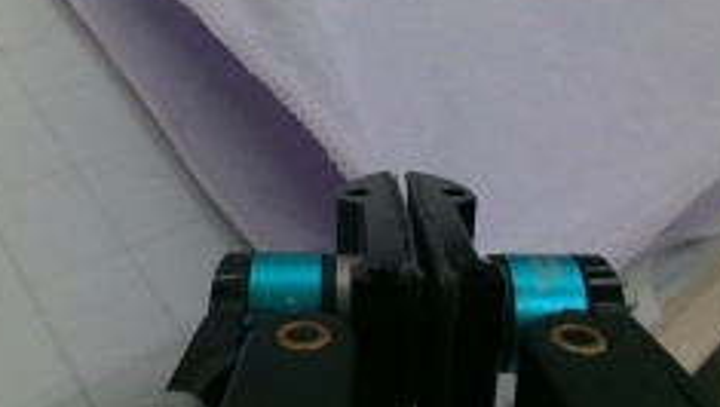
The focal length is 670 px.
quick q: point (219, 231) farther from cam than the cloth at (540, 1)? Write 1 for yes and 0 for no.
0
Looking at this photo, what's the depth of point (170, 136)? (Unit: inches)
roughly 6.2 in
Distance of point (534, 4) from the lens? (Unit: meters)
roughly 0.257 m
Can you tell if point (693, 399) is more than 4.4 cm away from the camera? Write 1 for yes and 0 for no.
1
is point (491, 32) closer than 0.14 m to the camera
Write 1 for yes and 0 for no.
0
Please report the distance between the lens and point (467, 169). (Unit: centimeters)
roughly 18.4 cm
